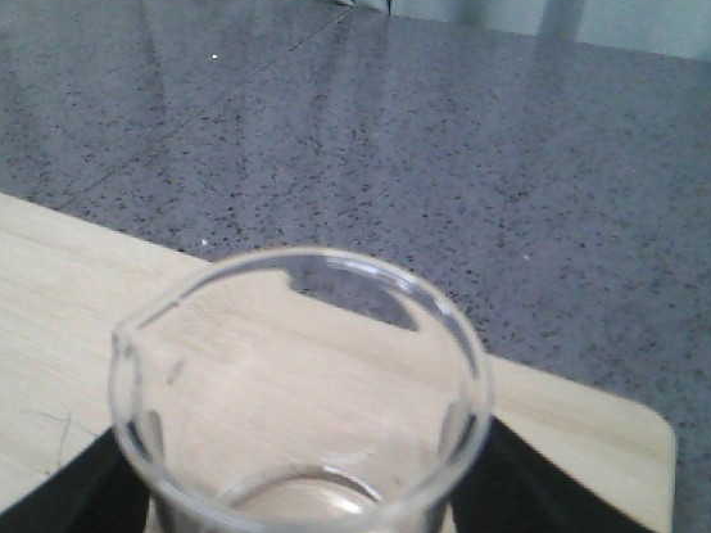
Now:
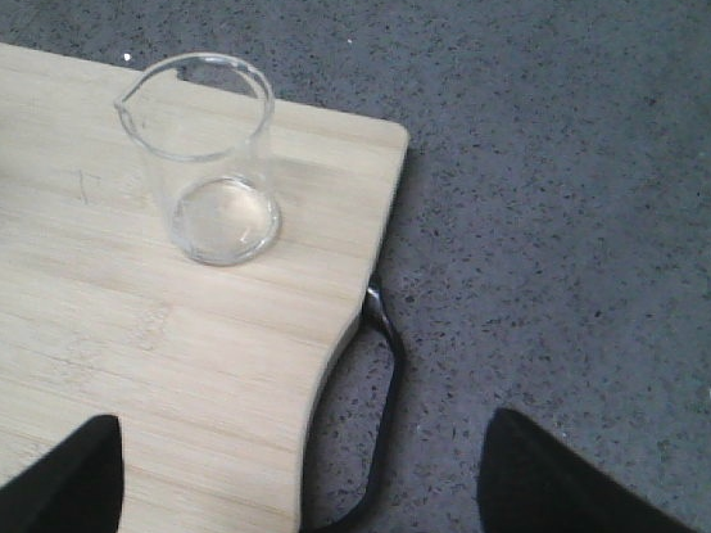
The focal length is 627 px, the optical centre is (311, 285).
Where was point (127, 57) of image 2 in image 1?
[205, 243]
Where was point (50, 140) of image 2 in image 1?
[42, 354]
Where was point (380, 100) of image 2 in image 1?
[584, 352]
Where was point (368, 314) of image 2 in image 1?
out of view
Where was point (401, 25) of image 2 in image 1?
[600, 243]
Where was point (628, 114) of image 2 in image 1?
out of view
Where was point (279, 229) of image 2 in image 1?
out of view
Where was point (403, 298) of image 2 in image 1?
out of view
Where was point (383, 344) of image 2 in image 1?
out of view
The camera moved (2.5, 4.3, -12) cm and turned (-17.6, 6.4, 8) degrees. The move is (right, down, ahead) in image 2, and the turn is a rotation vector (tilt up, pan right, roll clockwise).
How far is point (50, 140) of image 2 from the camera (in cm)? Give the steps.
Same point in image 1: (42, 354)
Lens distortion: small
With the camera's turn undone = (42, 354) rotated by (17.6, -6.4, -8) degrees = (-48, 203)
Disparity in x = -48 - 50 = -98 px
Pixels from centre = -48 - 311 = -359 px
Depth = (focal length * move right - pixels from centre * move ahead) / disparity = (627 * 2.5 - (-359) * (-12)) / (-98) = (1567.5 - 4308) / (-98) = -2740.5 / (-98) = 28.0 cm
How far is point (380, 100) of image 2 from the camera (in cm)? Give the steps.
Same point in image 1: (584, 352)
Lens distortion: small
With the camera's turn undone = (584, 352) rotated by (17.6, -6.4, -8) degrees = (502, 125)
Disparity in x = 502 - 380 = 122 px
Pixels from centre = 502 - 311 = 191 px
Depth = (focal length * move right - pixels from centre * move ahead) / disparity = (627 * 2.5 - 191 * (-12)) / 122 = (1567.5 - (-2292)) / 122 = 3859.5 / 122 = 31.6 cm
